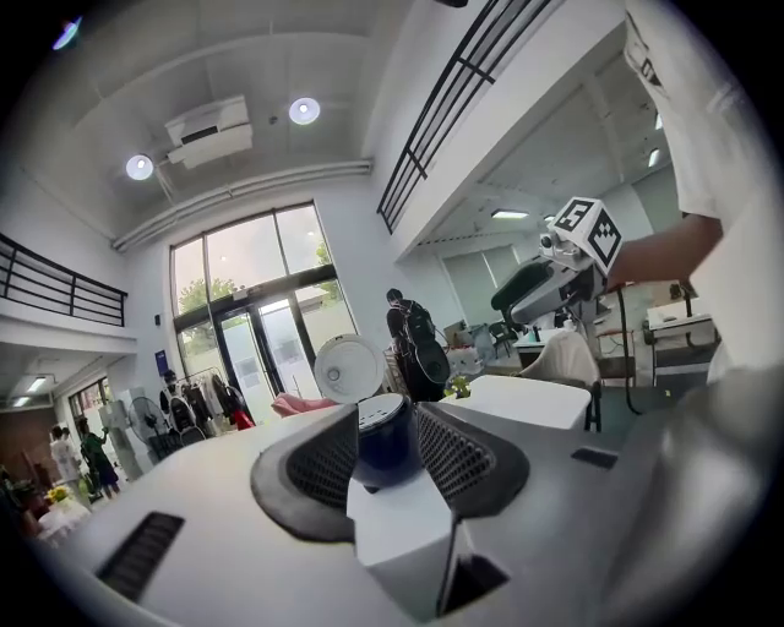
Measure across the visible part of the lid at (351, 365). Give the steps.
Physical size ≈ 26.7 cm
Endpoints: (324, 394), (372, 345)
Size in the image = √((372 − 324)² + (394 − 345)²) = 69 px
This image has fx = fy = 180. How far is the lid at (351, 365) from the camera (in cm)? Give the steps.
Depth = focal length × physical size / size in the image = 180 × 26.7 / 69 = 69.7 cm
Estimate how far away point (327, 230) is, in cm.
349.1
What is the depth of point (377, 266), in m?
3.616
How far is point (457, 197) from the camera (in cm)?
204.7
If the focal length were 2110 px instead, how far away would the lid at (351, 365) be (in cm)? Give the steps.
Depth = focal length × physical size / size in the image = 2110 × 26.7 / 69 = 816.5 cm
